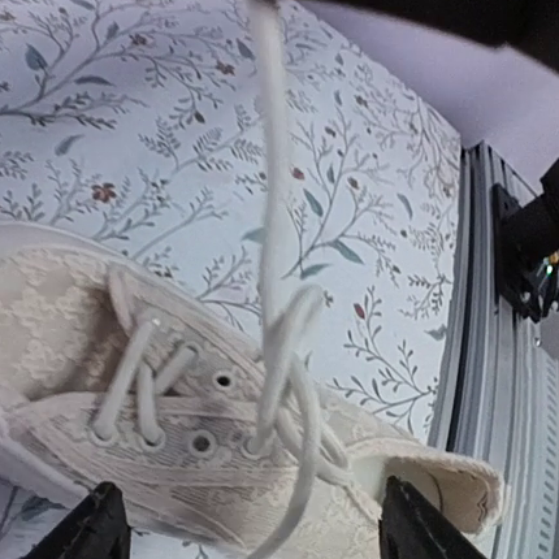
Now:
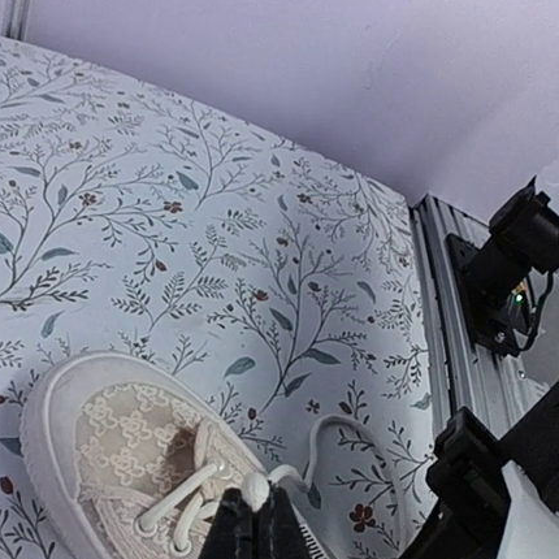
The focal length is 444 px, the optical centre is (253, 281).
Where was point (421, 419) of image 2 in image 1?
[432, 349]
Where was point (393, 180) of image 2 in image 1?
[452, 115]
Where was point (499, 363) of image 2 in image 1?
[518, 323]
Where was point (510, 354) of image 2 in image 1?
[530, 317]
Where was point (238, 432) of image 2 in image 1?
[241, 300]
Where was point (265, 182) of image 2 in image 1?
[325, 74]
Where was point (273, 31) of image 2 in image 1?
out of view
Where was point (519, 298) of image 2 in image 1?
[549, 269]
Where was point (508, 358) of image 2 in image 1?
[528, 321]
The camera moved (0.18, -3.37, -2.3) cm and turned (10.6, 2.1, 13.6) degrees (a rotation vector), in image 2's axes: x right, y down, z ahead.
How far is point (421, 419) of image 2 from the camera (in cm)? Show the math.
In image 1: (432, 349)
Lens distortion: too large to triangulate
Depth ≈ 30.9 cm
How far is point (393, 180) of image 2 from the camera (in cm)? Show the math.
In image 1: (452, 115)
Lens distortion: too large to triangulate
Depth ≈ 65.1 cm
